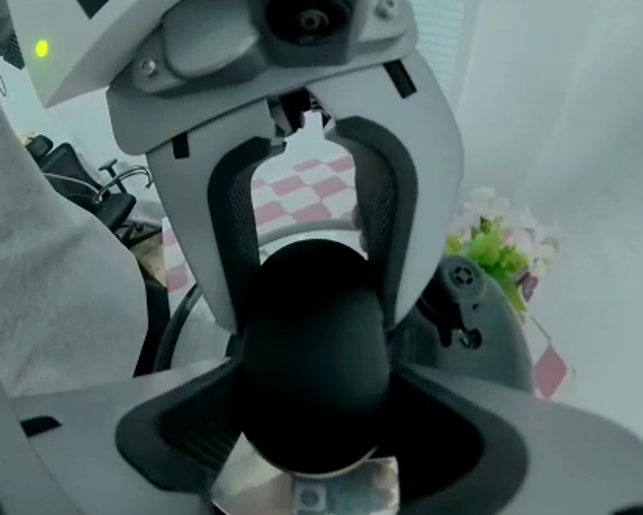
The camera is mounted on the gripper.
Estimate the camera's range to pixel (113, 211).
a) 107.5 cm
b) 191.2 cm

a)

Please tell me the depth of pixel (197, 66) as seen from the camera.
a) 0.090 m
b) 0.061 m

b)

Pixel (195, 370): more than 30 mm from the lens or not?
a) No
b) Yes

b)

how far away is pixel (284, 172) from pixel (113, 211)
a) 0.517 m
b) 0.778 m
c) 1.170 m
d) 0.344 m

c)

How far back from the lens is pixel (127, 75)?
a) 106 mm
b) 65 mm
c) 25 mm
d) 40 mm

b)

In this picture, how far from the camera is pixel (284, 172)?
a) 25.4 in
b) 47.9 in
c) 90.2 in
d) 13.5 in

a)

